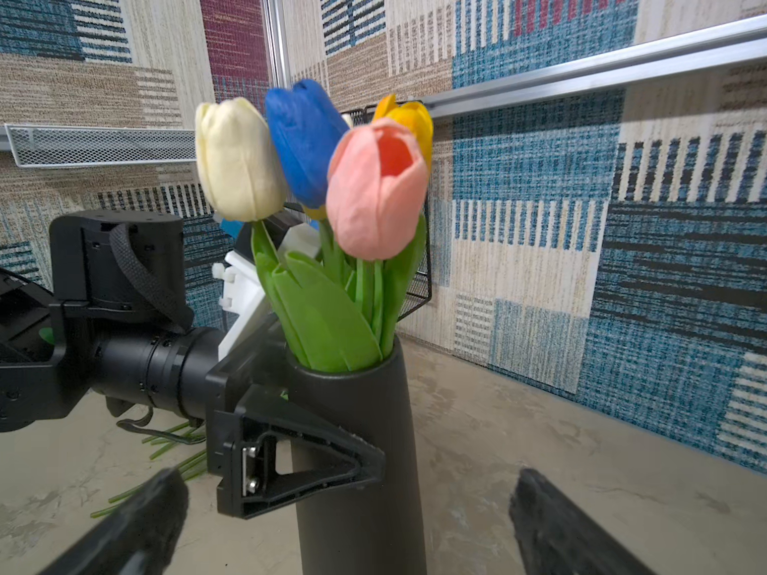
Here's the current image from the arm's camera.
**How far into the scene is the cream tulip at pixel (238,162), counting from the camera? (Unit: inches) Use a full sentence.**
The cream tulip at pixel (238,162) lies at roughly 5.3 inches from the camera.

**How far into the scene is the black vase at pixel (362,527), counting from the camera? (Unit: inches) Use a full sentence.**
The black vase at pixel (362,527) lies at roughly 7.5 inches from the camera.

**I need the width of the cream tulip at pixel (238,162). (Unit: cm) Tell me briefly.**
The cream tulip at pixel (238,162) measures 3.2 centimetres across.

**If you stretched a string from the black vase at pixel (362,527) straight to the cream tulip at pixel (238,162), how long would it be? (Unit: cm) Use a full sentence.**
The direct distance between the black vase at pixel (362,527) and the cream tulip at pixel (238,162) works out to 18.8 centimetres.

